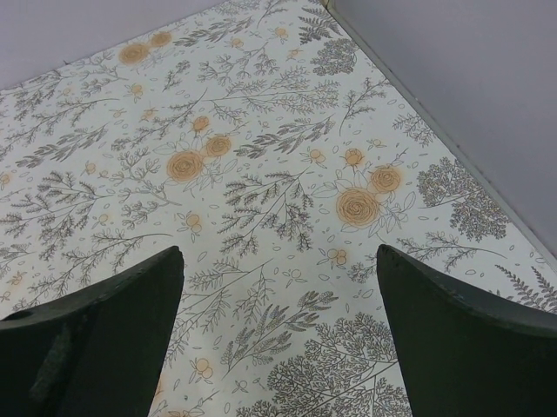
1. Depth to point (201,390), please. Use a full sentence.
From the viewpoint of this photo, point (201,390) is 10.5 inches away.
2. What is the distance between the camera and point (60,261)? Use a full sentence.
The camera is separated from point (60,261) by 12.8 inches.
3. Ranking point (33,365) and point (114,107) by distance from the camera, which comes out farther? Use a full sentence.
Comparing how far point (33,365) and point (114,107) are from the camera, the farther is point (114,107).
